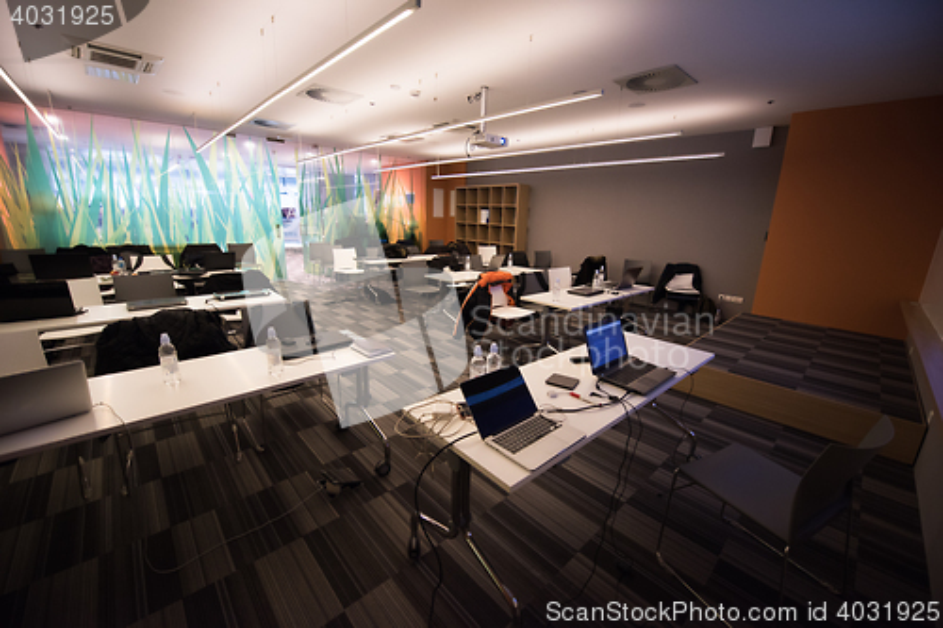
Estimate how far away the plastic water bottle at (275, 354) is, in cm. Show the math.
Endpoints: (271, 326), (275, 377)
Actual size ≈ 31.0 cm
Size in pixels = sqrt((275 - 271)^2 + (377 - 326)^2) = 51 px
Focal length ≈ 380 px
Distance from the camera = focal length * actual size / size in pixels = 380 * 31.0 / 51 = 231.0 cm
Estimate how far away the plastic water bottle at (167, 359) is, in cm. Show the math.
Endpoints: (164, 332), (172, 385)
Actual size ≈ 29.4 cm
Size in pixels = sqrt((172 - 164)^2 + (385 - 332)^2) = 54 px
Distance from the camera = focal length * actual size / size in pixels = 380 * 29.4 / 54 = 206.9 cm
